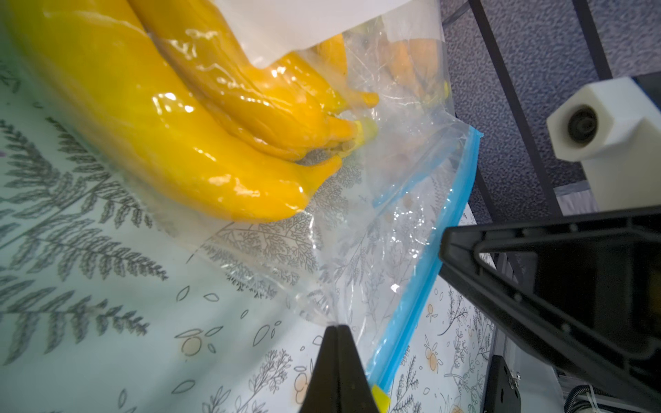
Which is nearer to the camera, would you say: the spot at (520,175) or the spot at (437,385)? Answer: the spot at (437,385)
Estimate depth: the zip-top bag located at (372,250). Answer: 19.7cm
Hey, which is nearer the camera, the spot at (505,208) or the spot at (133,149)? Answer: the spot at (133,149)
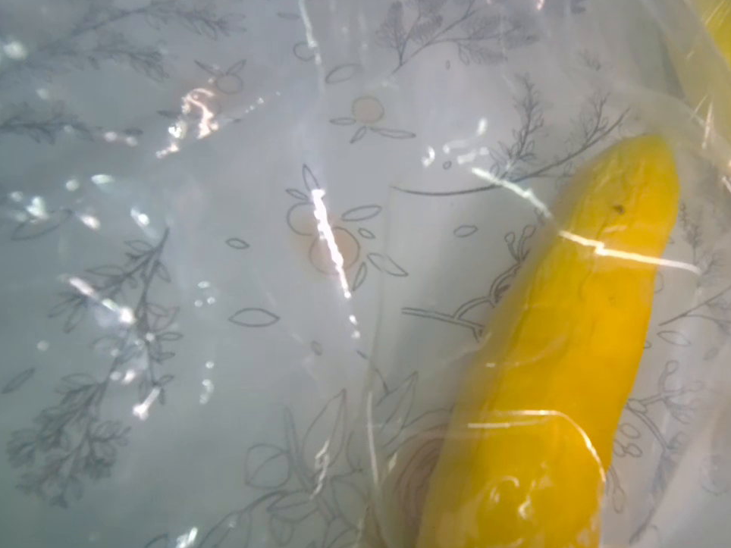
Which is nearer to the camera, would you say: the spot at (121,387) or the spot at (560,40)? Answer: the spot at (121,387)
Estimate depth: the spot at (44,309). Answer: 12.2cm
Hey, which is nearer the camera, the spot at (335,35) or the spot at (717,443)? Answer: the spot at (717,443)
